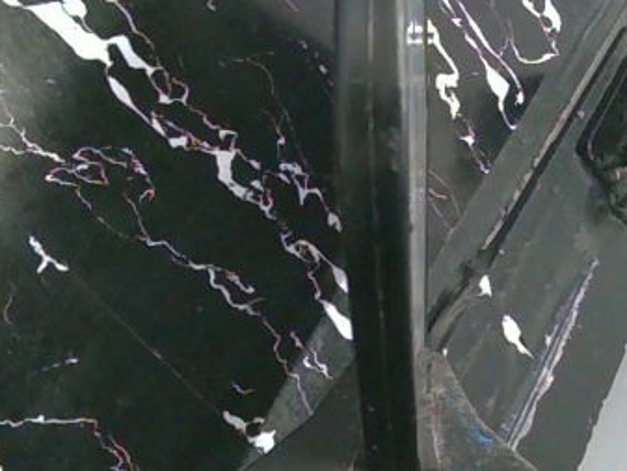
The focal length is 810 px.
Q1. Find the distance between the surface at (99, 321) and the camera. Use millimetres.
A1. The surface at (99, 321) sits about 290 mm away.

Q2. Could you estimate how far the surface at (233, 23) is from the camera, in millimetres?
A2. Close to 346 mm.

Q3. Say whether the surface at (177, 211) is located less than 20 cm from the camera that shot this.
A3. No.

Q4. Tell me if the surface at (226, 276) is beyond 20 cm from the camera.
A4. Yes.

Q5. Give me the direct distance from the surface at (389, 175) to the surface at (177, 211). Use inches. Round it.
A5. 10 in or so.

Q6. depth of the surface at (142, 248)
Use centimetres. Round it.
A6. Depth: 30 cm.

